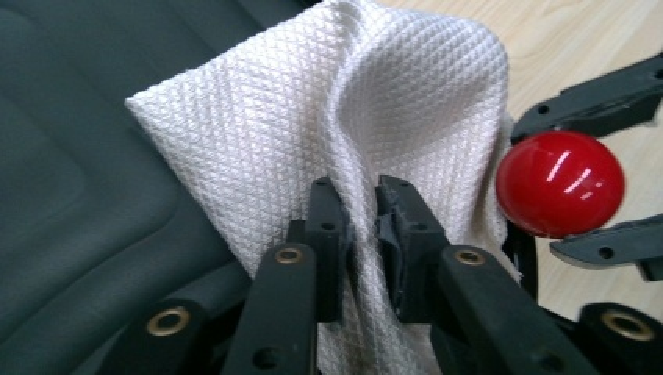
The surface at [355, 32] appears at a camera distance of 9.6 centimeters.
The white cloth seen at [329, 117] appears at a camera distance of 9.3 centimeters.
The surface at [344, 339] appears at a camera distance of 8.3 centimeters.
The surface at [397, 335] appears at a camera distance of 7.9 centimeters.
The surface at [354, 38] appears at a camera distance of 9.6 centimeters.
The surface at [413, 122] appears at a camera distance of 10.4 centimeters.
